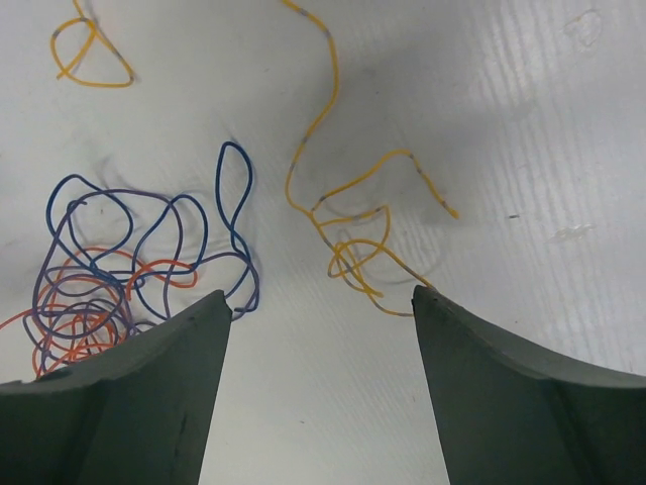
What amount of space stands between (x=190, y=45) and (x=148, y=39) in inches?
0.78

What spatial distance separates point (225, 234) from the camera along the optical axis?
0.20 m

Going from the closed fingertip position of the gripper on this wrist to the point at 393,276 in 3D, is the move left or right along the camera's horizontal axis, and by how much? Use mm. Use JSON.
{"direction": "right", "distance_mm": 34}

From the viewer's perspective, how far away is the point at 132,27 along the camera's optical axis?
0.547 feet

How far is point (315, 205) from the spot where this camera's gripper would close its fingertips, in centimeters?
5.0

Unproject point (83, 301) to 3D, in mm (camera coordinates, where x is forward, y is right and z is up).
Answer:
(257, -159, -35)

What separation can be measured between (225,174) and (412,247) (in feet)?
0.31

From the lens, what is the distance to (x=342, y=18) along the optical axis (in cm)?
14.5

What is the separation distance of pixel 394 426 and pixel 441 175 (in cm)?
15.5

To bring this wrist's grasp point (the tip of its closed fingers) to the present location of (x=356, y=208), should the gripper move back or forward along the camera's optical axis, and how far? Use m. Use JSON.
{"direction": "forward", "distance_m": 0.028}

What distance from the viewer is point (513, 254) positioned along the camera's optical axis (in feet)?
0.55

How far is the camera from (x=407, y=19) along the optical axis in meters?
0.14

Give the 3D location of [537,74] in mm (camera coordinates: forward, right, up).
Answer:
(137, 75, 61)

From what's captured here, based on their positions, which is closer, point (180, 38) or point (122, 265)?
point (180, 38)

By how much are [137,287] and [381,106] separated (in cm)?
17.7

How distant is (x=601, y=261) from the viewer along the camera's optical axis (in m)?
0.16

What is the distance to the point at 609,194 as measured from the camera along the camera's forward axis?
0.485 ft

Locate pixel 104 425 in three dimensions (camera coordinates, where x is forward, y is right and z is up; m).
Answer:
(0.065, -0.037, -0.030)

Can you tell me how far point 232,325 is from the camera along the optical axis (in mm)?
232

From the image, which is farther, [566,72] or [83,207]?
[83,207]

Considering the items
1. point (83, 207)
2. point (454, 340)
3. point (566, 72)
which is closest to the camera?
point (454, 340)

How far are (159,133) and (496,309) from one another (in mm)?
179

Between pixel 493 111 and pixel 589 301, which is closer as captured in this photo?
pixel 493 111

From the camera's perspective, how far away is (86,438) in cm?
6.1

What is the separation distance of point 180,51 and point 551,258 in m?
0.18

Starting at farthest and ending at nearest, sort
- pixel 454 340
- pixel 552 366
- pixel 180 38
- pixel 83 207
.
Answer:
pixel 83 207 → pixel 180 38 → pixel 454 340 → pixel 552 366

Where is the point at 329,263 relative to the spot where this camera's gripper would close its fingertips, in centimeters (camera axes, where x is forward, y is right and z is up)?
(4.5, 0.4, 1.0)
